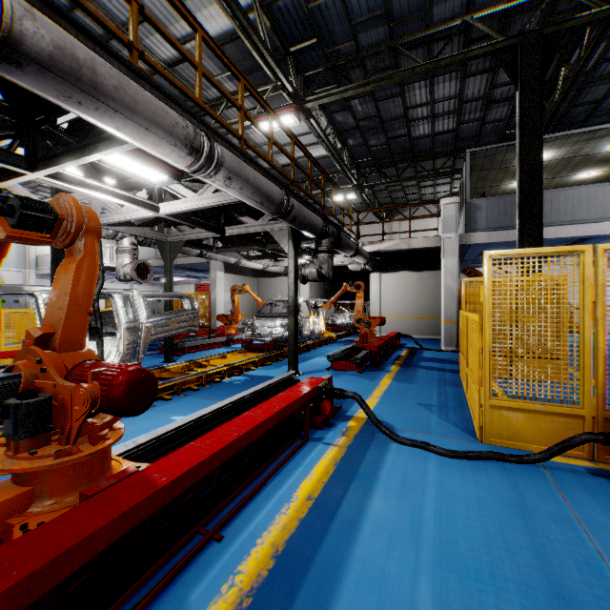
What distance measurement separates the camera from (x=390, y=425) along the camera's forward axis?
410 centimetres

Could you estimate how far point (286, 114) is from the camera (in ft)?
31.8

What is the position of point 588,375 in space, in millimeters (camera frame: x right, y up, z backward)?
(2956, -730, -3180)

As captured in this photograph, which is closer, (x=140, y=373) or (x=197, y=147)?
(x=140, y=373)

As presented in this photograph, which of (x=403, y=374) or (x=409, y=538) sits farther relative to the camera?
(x=403, y=374)

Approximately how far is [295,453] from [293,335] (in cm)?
372

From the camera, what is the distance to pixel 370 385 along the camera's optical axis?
6.14 meters

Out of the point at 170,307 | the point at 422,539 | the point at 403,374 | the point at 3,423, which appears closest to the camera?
the point at 422,539

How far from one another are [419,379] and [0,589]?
6.61 m

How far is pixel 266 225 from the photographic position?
24.0ft

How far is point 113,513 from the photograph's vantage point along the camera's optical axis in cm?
148

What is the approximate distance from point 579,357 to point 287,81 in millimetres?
9634

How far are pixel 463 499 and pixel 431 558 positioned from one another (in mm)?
775

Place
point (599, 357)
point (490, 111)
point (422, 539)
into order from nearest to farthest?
point (422, 539) < point (599, 357) < point (490, 111)

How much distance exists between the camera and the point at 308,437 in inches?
144

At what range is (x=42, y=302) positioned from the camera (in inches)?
142

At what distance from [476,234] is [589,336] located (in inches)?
343

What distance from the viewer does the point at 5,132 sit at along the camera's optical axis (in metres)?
3.86

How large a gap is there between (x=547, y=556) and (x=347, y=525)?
1.28 meters

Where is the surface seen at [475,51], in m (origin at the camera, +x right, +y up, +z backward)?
(4.37, 6.49, -7.83)

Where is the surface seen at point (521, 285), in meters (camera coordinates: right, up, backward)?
(4.81, 0.43, -6.77)

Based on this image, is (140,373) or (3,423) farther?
(3,423)

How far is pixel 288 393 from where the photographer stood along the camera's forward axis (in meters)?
3.49
